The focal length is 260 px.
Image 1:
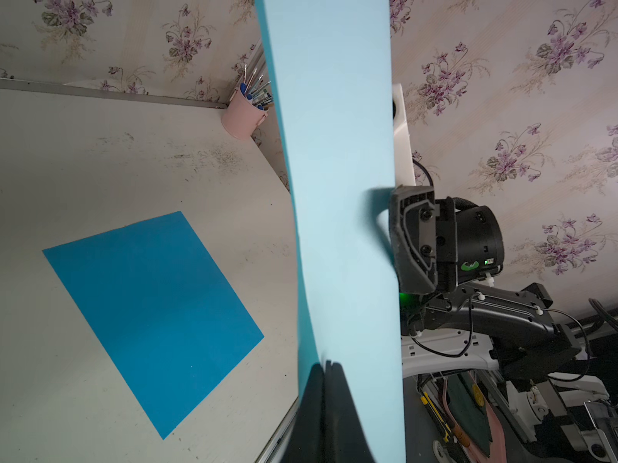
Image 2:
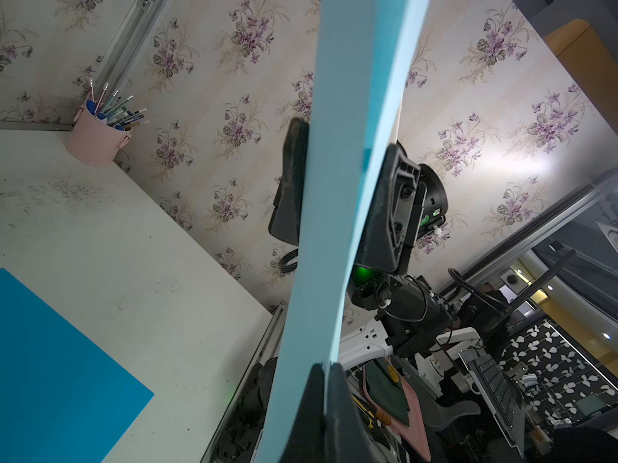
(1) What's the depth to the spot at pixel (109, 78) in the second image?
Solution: It's 71.6 centimeters away.
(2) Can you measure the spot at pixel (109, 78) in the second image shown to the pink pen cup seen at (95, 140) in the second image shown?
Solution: That's roughly 18.1 centimeters.
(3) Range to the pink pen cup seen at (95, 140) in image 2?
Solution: It's 66.1 centimeters away.
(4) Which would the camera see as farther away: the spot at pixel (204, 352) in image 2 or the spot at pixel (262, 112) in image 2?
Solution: The spot at pixel (262, 112) in image 2 lies farther out.
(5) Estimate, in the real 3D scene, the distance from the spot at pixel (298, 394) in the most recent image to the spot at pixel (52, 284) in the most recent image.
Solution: ~55.4 centimeters
